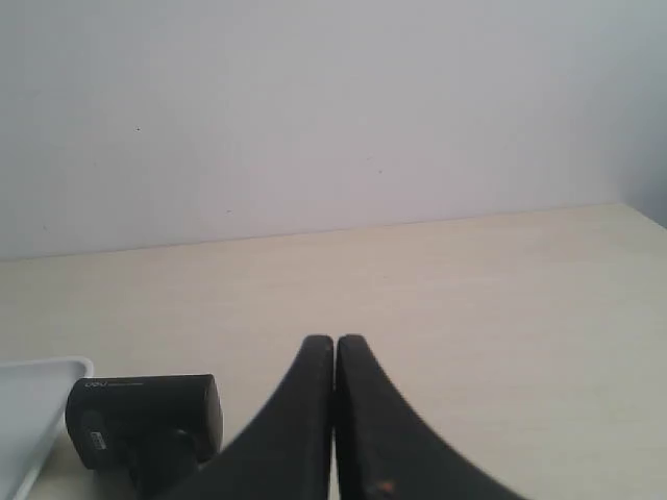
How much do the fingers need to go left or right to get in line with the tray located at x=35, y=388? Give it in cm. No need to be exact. left: 26 cm
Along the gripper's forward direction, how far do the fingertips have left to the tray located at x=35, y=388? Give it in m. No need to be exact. 0.28 m
